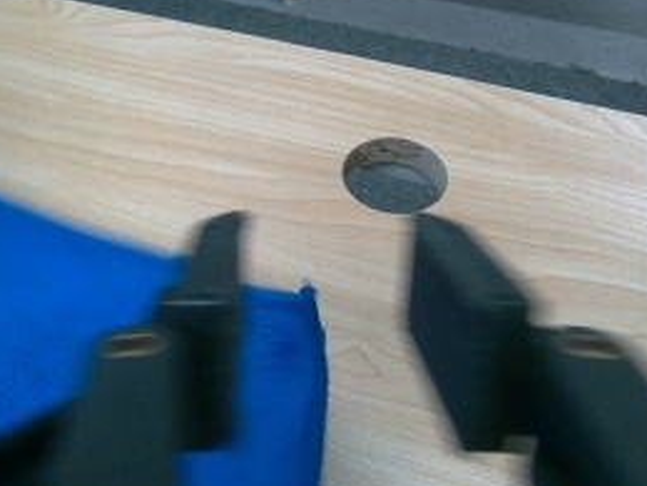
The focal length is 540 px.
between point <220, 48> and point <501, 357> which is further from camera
Point <220, 48>.
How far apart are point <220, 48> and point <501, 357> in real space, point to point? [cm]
29.6 centimetres.
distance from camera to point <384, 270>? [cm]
23.0 centimetres.
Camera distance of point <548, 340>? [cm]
7.1 centimetres.
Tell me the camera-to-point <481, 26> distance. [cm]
136.0 centimetres.
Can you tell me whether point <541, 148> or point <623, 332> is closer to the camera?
Point <623, 332>.
